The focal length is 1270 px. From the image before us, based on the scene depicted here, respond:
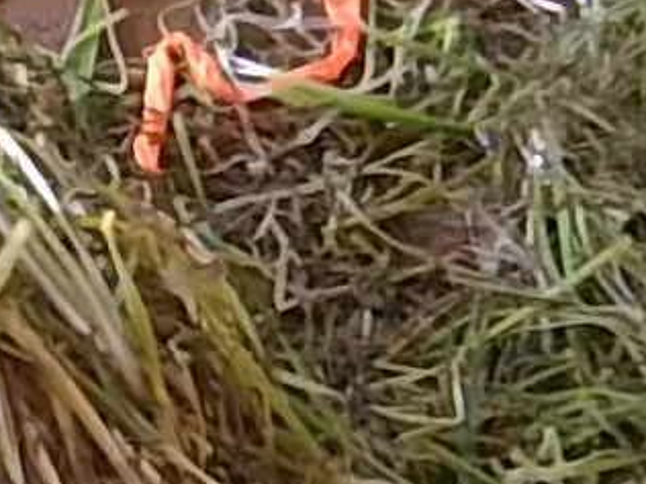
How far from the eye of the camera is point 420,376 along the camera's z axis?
91.3 centimetres

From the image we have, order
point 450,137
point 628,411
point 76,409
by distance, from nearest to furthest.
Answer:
point 76,409 → point 628,411 → point 450,137

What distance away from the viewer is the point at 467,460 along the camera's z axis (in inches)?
33.56

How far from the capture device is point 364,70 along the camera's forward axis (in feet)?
3.614

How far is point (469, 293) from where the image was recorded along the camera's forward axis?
965 mm

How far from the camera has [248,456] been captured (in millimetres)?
622

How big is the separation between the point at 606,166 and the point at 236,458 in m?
0.530

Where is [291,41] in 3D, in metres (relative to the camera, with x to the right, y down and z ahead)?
(-0.028, -0.173, 1.102)

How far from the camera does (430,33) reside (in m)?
1.130

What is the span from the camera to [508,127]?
1.058 m

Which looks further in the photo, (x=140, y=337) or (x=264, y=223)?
(x=264, y=223)

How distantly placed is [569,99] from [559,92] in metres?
0.012

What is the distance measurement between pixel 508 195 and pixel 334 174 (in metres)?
0.140

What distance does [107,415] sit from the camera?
50.3 centimetres

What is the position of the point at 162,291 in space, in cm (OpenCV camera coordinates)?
(-7.5, 2.3, 58.6)

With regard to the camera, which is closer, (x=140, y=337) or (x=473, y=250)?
(x=140, y=337)

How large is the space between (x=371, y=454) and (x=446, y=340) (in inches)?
5.23

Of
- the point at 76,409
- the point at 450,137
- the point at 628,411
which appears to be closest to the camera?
the point at 76,409

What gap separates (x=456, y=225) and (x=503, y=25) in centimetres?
22.6

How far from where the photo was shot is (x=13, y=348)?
491 mm

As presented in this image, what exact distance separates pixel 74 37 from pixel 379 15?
0.885ft

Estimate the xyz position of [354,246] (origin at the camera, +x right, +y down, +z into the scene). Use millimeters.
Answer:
(24, 3, 985)

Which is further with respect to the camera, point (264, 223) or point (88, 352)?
point (264, 223)
